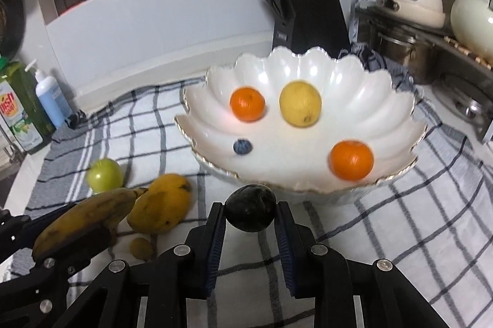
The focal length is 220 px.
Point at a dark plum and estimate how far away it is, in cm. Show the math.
Pixel: (251, 208)
Opposite edges: (223, 208), (276, 208)
Span in the image = 276 - 223 = 53 px
Real span ≈ 2.9 cm
Distance from the camera = focal length * real span / span in the image = 220 * 2.9 / 53 = 12.0 cm
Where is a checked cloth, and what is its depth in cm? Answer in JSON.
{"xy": [425, 227], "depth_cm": 16.8}
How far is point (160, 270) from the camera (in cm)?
6.6
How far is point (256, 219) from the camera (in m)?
0.11
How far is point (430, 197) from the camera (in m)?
0.19
